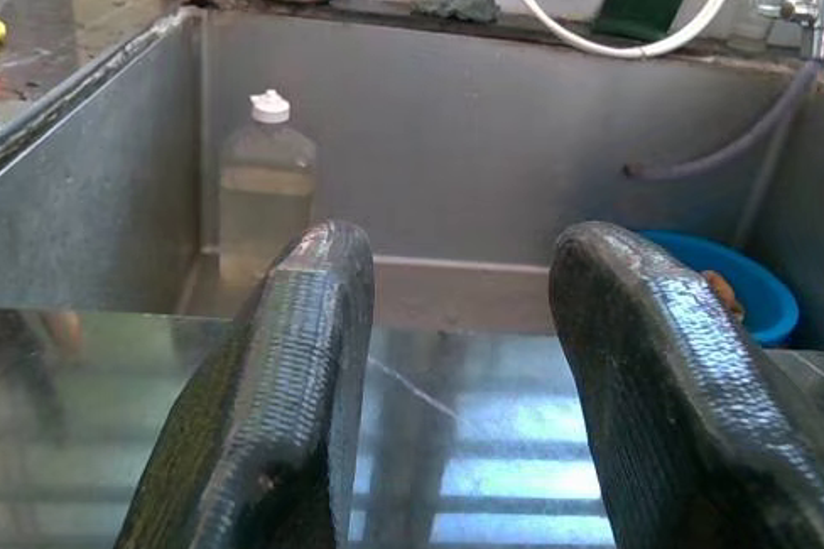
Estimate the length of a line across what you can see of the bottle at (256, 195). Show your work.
Real span ≈ 7.1 cm
Opposite edges: (220, 195), (311, 195)
Apparent span = 311 - 220 = 91 px
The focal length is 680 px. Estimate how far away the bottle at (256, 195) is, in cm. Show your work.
Distance = focal length × real span / apparent span = 680 × 7.1 / 91 = 53.1 cm
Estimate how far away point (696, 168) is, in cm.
61.2
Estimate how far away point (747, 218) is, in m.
0.63
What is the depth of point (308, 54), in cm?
54.2
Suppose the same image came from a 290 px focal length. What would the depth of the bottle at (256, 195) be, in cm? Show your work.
Distance = focal length × real span / apparent span = 290 × 7.1 / 91 = 22.6 cm
